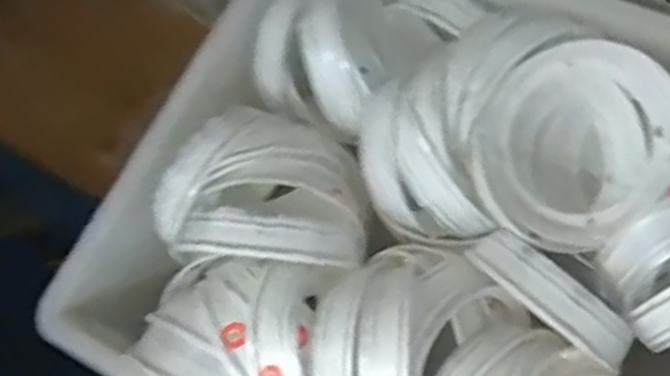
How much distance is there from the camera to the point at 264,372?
0.608 metres

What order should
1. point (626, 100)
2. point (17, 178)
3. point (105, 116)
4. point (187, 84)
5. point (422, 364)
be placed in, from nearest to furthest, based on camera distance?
point (422, 364)
point (626, 100)
point (187, 84)
point (105, 116)
point (17, 178)

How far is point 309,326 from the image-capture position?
64.0cm

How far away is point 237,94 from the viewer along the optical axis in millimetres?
785

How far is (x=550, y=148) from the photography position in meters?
0.720

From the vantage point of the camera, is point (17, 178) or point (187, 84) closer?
point (187, 84)

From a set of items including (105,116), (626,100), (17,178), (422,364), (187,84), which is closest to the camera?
(422,364)

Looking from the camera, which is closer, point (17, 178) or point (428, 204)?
point (428, 204)

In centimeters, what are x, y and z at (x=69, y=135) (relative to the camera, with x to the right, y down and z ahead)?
(-35.9, -7.1, 115.2)

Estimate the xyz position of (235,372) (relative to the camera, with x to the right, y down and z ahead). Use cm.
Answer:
(-7.5, 13.8, 61.7)

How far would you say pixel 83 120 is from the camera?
1154mm

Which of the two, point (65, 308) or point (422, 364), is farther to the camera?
point (65, 308)

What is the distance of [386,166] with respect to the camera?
2.225 ft

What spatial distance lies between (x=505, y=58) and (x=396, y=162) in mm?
121

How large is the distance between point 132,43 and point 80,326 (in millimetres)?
574

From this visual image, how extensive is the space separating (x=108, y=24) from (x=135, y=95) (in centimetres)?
10.0

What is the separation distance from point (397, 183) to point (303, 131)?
4.40 inches

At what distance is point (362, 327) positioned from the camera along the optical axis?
0.592 m

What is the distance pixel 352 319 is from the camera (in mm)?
602

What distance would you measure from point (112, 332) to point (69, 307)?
1.54 inches

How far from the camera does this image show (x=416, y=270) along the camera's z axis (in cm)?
64.2

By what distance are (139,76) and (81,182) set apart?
0.165 m

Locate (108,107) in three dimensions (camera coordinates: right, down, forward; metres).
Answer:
(-0.308, -0.109, 1.155)
